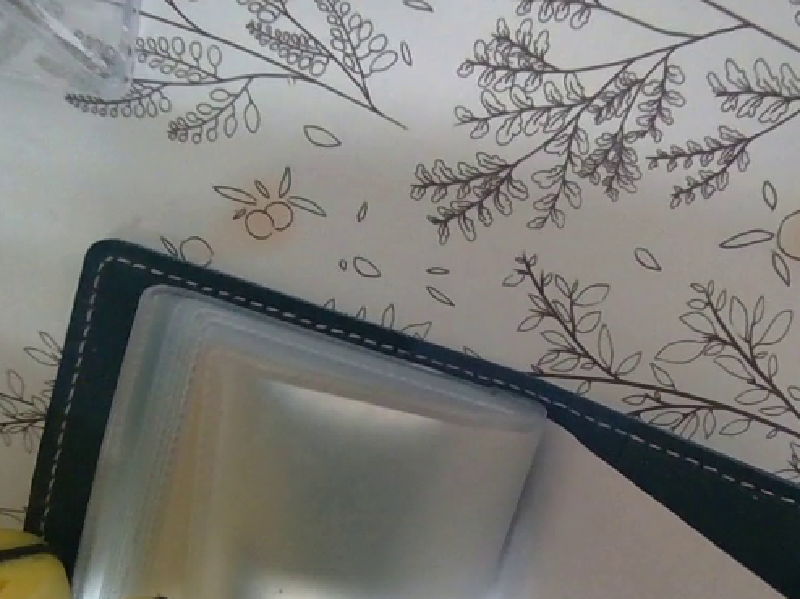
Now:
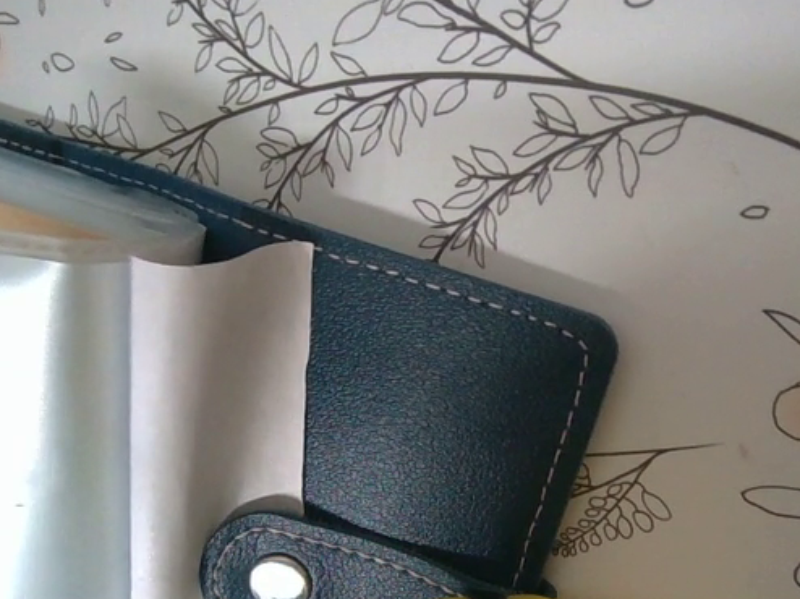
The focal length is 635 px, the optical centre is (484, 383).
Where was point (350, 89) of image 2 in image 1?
[658, 394]
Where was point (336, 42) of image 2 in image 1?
[657, 358]
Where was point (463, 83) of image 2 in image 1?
[748, 420]
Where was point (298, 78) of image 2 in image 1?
[616, 370]
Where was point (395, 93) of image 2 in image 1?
[694, 409]
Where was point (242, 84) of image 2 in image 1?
[561, 356]
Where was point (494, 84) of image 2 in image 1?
[769, 429]
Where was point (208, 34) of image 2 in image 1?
[541, 307]
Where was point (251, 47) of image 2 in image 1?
[581, 333]
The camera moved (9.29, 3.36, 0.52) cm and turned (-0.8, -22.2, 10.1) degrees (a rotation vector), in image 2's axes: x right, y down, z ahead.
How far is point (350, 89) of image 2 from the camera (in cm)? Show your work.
Match in image 1: (658, 394)
Lens distortion: small
Corrected for the turn = (658, 394) rotated by (0.8, 22.2, -10.1) degrees = (968, 324)
Disparity in x = 968 − 350 = 618 px
Pixels from centre = 968 − 484 = 484 px
Depth = (focal length × move right − pixels from centre × move ahead) / disparity = (635 × 9.29 − 484 × 0.52) / 618 = (5899.15 − 251.68) / 618 = 5647.47 / 618 = 9.1 cm
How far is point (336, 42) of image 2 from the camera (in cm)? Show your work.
Match in image 1: (657, 358)
Lens distortion: small
Corrected for the turn = (657, 358) rotated by (0.8, 22.2, -10.1) degrees = (959, 281)
Disparity in x = 959 − 336 = 623 px
Pixels from centre = 959 − 484 = 475 px
Depth = (focal length × move right − pixels from centre × move ahead) / disparity = (635 × 9.29 − 475 × 0.52) / 623 = (5899.15 − 247) / 623 = 5652.15 / 623 = 9.1 cm
